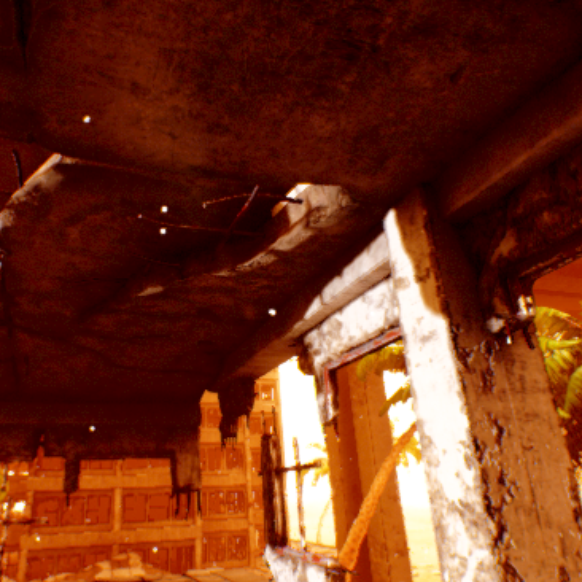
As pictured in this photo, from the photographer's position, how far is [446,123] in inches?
102

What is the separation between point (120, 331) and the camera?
5.27m

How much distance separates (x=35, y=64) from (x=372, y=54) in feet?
4.47

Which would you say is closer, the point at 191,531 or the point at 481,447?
the point at 481,447

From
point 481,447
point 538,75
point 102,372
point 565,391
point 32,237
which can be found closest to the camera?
point 538,75

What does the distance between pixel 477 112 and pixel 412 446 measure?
57.4 m

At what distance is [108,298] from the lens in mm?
4799

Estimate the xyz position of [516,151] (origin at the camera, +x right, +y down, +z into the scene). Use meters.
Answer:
(1.04, -0.65, 2.51)

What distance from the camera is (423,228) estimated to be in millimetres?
2974

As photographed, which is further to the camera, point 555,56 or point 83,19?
point 555,56

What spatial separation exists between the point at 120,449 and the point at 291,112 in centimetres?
605

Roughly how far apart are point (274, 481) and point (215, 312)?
1.91 meters

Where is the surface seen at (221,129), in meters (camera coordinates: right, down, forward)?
(-0.35, -0.78, 2.43)

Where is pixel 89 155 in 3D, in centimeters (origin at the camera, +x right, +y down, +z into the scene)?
(-104, -70, 251)

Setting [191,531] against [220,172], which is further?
[191,531]

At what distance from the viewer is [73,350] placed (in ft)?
18.2

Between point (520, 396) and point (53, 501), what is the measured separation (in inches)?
1827

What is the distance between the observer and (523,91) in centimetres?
240

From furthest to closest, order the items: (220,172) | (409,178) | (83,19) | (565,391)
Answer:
(565,391) → (409,178) → (220,172) → (83,19)

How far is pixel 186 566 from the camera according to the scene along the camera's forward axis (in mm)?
32449

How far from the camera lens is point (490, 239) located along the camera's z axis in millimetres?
2835

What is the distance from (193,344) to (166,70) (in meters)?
4.18

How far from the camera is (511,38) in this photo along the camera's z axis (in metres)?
2.09
